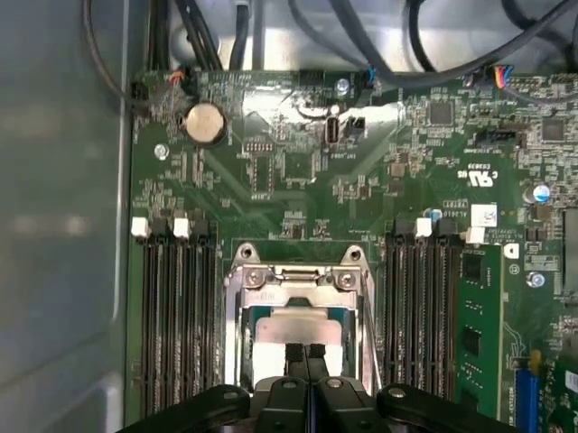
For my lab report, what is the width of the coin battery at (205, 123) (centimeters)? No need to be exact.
Approx. 2 cm.
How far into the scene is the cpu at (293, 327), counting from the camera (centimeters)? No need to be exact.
Approx. 17 cm.
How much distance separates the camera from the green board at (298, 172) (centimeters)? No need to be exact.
Approx. 19 cm.
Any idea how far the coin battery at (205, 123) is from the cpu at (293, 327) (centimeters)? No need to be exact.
Approx. 11 cm.
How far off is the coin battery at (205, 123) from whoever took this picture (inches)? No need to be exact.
Approx. 7 in.
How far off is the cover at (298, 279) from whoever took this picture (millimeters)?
Approx. 179 mm.
